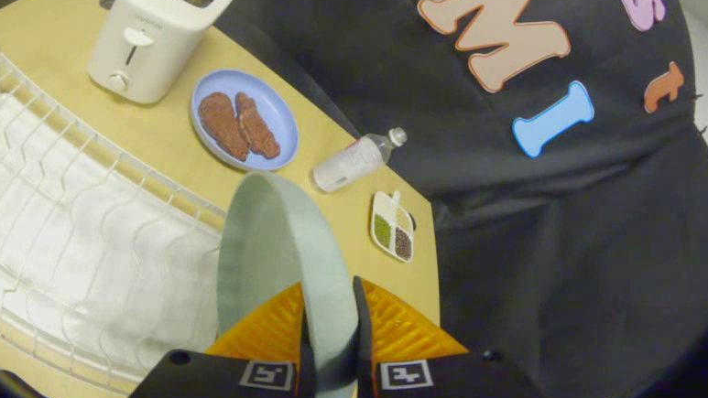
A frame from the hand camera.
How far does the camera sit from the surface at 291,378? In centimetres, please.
6.8 centimetres from the camera.

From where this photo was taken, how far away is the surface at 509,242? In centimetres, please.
About 100.0 centimetres.

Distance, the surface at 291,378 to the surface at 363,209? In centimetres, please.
The distance is about 54.8 centimetres.

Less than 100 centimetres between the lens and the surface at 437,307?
yes

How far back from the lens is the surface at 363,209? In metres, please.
The depth is 0.614 metres.

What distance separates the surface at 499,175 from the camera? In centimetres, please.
It's roughly 86.8 centimetres from the lens.

